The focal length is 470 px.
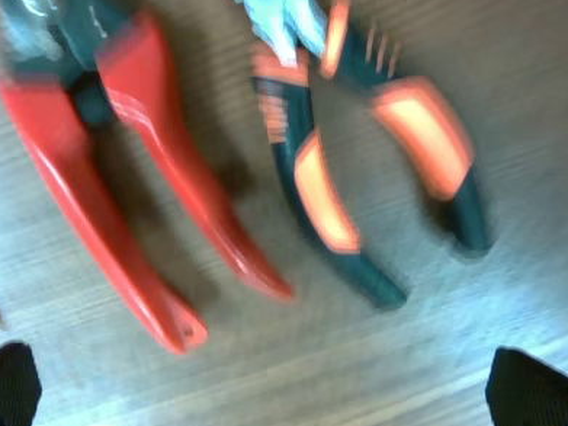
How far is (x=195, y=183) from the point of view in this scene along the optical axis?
0.451ft

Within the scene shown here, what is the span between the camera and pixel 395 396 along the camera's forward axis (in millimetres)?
182

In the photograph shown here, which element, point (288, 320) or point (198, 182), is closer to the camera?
point (198, 182)

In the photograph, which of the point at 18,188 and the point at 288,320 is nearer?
the point at 18,188

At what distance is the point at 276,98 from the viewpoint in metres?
0.137

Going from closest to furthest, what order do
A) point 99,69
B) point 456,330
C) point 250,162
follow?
point 99,69, point 250,162, point 456,330

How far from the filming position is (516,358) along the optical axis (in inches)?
3.52

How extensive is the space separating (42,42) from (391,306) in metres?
0.134

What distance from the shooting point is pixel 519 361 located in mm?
88

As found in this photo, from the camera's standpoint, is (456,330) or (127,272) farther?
(456,330)

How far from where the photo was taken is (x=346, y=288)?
0.170 meters

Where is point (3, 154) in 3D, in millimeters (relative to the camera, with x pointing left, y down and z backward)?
(91, -19, -147)

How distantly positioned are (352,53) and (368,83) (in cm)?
1.0

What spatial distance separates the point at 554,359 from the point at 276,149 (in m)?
0.137

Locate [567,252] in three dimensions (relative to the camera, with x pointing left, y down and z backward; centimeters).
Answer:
(-10.3, 1.4, -17.6)

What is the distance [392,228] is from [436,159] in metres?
0.032

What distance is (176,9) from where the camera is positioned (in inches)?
5.64

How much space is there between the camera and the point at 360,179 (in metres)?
0.162

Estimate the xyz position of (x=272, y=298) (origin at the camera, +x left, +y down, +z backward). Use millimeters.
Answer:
(4, 30, -168)

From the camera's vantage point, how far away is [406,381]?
0.594 ft

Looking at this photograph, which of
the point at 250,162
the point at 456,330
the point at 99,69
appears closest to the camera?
the point at 99,69
